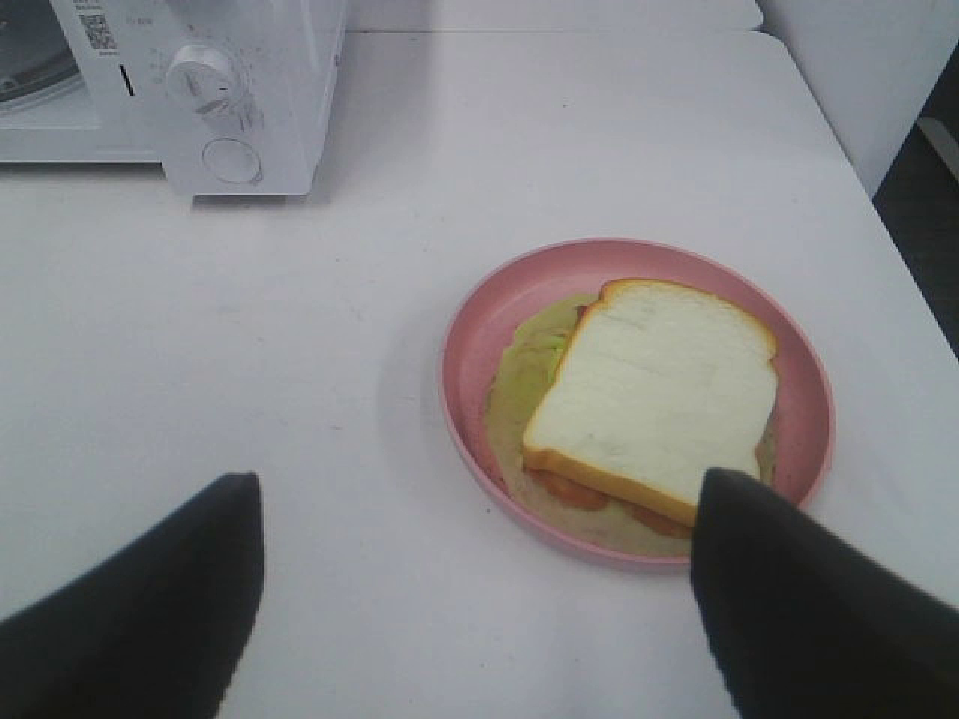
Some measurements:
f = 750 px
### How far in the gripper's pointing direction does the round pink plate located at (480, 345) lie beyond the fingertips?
30.9 cm

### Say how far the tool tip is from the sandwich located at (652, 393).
26.5 cm

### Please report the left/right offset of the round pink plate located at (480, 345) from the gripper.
Right by 0.7 cm

